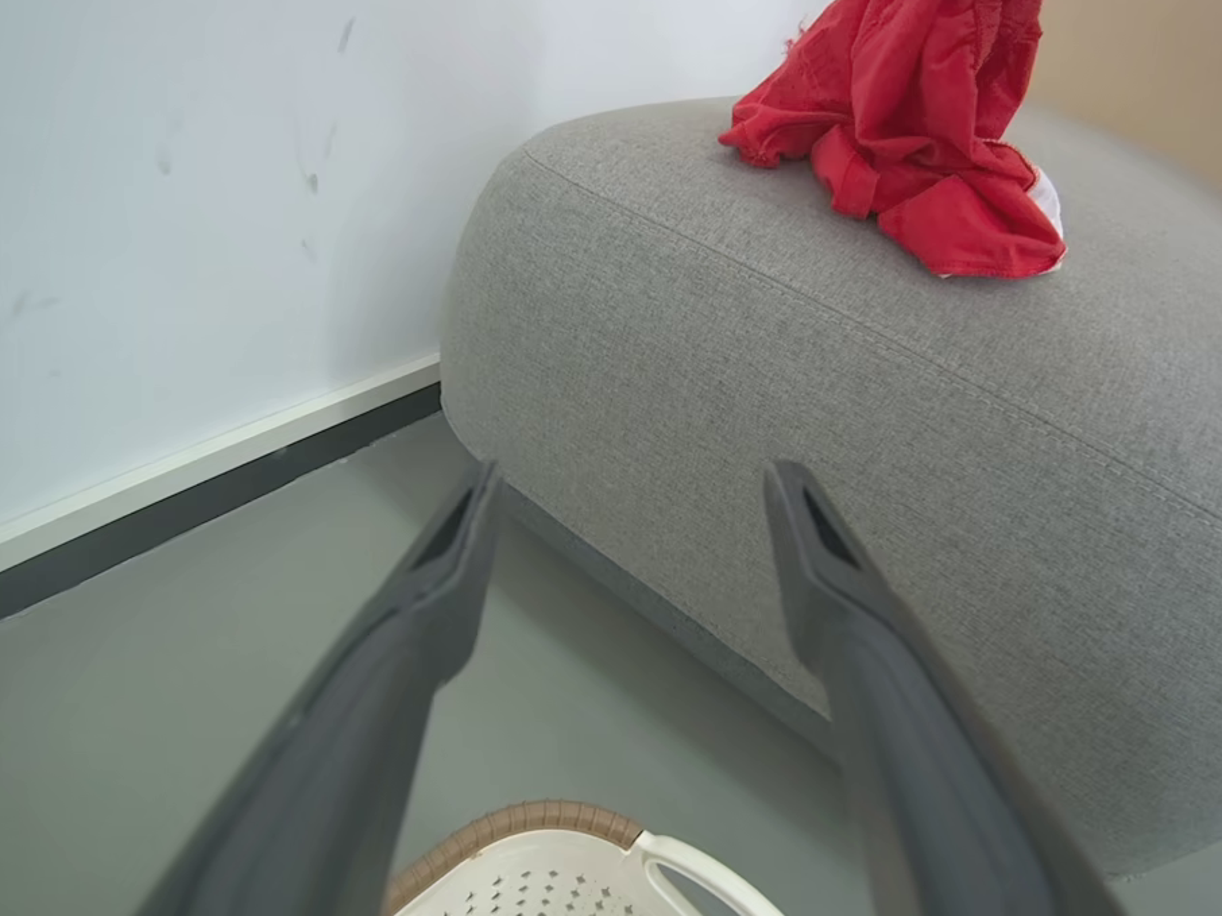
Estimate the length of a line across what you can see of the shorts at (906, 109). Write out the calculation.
Real size ≈ 14.8 cm
Endpoints: (734, 106), (1016, 111)
Size in the image = √((1016 − 734)² + (111 − 106)²) = 282 px
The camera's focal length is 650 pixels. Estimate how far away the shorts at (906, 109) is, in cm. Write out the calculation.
Depth = focal length × real size / size in the image = 650 × 14.8 / 282 = 34.1 cm
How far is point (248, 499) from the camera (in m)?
0.53
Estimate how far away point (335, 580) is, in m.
0.50
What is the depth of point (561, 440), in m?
0.42
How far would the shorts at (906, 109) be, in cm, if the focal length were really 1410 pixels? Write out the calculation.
Depth = focal length × real size / size in the image = 1410 × 14.8 / 282 = 74.0 cm
